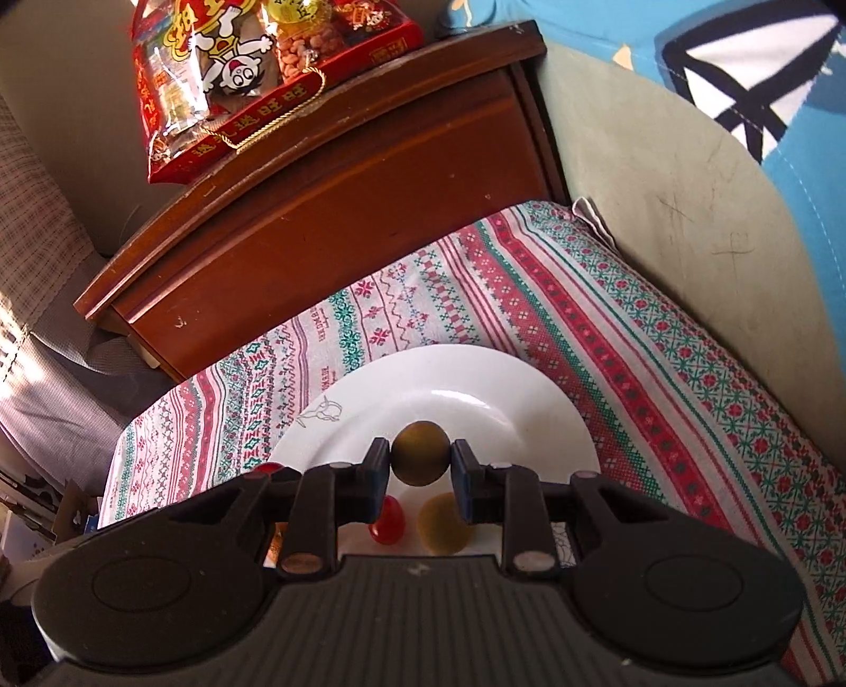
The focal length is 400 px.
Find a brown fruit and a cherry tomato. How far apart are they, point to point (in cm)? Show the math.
Brown fruit: pixel (421, 447), depth ≈ 13.9 cm
Cherry tomato: pixel (389, 528), depth ≈ 17.8 cm
Difference across the image ≈ 5.3 cm
Depth difference = 17.8 - 13.9 = 3.9 cm
Total distance = sqrt(difference across the image^2 + depth difference^2) = sqrt(5.3^2 + 3.9^2) = 6.6 cm
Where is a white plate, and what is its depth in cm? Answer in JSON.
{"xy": [489, 399], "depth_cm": 21.2}
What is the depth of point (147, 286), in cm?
30.6
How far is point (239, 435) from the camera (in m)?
0.296
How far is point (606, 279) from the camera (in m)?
0.228
